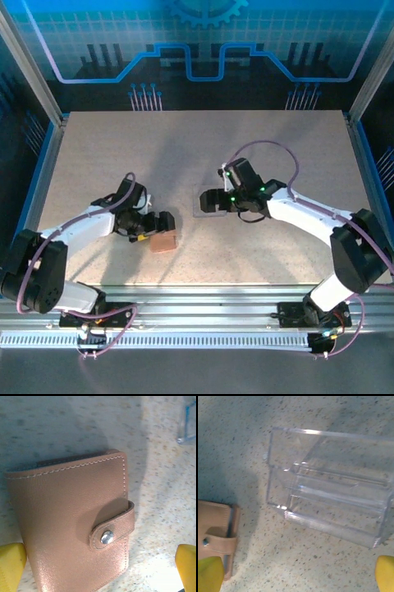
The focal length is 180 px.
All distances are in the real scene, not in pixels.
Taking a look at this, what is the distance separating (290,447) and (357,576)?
0.159m

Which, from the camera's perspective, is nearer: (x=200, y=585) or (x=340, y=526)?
(x=200, y=585)

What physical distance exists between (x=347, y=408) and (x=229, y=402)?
177mm

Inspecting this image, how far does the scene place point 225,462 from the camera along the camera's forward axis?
0.849 feet

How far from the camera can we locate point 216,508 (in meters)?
0.230

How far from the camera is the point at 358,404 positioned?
0.605ft

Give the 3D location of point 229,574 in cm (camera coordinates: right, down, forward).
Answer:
(-8.9, 10.9, 23.2)

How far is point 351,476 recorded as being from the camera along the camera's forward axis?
0.181 metres

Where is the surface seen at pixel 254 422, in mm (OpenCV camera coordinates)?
(-57, -97, 242)

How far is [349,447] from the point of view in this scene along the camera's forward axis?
7.27 inches

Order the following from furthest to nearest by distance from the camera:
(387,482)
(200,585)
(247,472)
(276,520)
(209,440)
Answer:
(209,440)
(247,472)
(276,520)
(387,482)
(200,585)

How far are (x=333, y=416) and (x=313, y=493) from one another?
0.087m

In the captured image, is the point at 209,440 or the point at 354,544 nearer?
the point at 354,544

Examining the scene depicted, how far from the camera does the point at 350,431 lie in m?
0.185

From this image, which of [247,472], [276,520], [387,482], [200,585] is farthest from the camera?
[247,472]

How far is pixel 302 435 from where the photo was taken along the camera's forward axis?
8.23 inches

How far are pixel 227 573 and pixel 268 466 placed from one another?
15.1 cm

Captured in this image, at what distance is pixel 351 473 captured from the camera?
0.594ft

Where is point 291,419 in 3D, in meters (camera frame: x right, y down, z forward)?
(-0.005, -0.090, 0.217)

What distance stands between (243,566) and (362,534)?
0.515ft

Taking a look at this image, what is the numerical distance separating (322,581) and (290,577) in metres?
0.039

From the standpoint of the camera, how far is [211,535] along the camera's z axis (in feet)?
0.743
